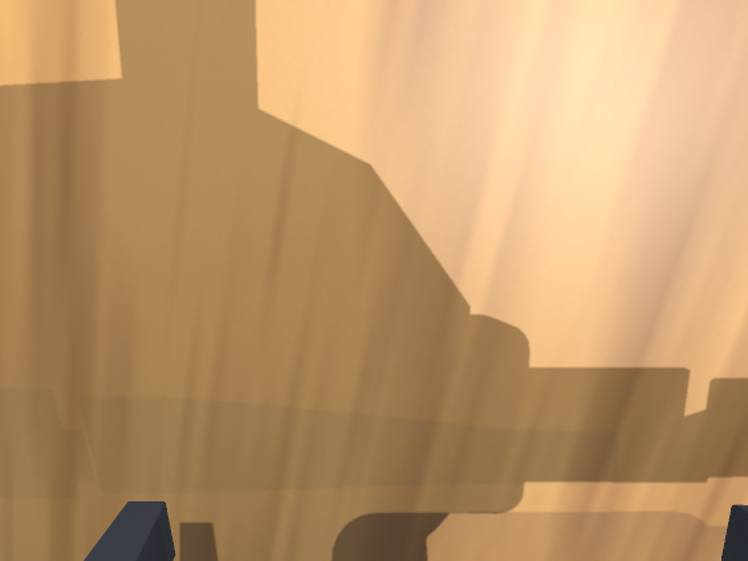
### How far away is pixel (447, 535) from the hand's fingertips?
2.0 centimeters

### In the robot's wrist image, does the tool tip move up or down to aim at pixel (466, 187)?
1) down
2) up
2) up

### How far must I push the gripper forward so the fingertips line up with pixel (466, 187)?
1.7 centimeters

### side-to-side offset of pixel (466, 187) from fingertips
right: 0.2 centimeters

